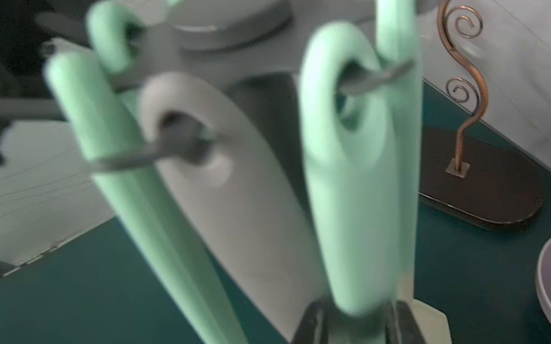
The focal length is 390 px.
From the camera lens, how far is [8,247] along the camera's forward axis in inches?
27.40

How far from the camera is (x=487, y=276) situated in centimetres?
44.3

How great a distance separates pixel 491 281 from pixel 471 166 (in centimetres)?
15.3

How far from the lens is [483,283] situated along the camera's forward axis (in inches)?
17.30

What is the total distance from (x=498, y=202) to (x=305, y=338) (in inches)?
18.77

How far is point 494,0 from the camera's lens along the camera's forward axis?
44.4 cm

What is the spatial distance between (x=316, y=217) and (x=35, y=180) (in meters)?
0.66

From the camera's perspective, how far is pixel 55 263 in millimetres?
643

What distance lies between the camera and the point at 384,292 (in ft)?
0.30

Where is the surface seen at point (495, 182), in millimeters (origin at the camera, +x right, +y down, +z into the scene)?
(300, 15, 494)

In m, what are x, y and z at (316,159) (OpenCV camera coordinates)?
(0.009, -0.002, 0.077)

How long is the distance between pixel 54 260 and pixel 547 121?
2.325ft

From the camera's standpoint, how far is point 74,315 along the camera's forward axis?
57.6cm

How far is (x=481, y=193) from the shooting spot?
0.49 m

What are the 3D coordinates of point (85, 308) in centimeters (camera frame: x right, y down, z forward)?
(-22.9, 15.2, 58.0)

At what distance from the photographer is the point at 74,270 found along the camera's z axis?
0.62 m
